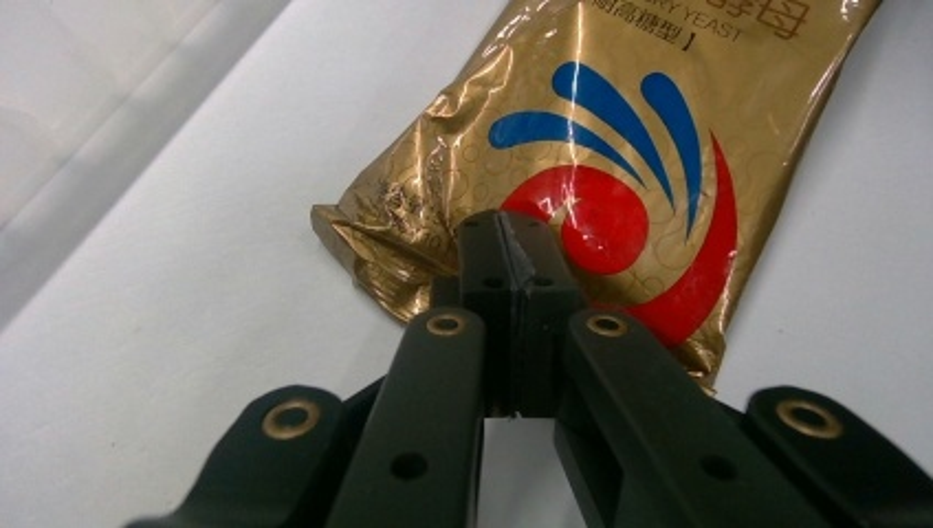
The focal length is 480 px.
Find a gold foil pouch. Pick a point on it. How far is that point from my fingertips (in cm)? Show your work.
Where the fingertips would meet: at (509, 272), depth ≈ 11.2 cm
Gold foil pouch: at (619, 119), depth ≈ 9.1 cm
Ahead = object depth − fingertip depth = 9.1 − 11.2 = -2.1 cm
Right of the fingertips ≈ 1.9 cm
Down from the fingertips ≈ -3.0 cm
Distance = √(ahead² + right² + down²) = √((-2.1)² + 1.9² + (-3.0)²) = 4.1 cm
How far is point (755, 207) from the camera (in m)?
0.09
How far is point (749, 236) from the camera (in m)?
0.09
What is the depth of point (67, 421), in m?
0.11
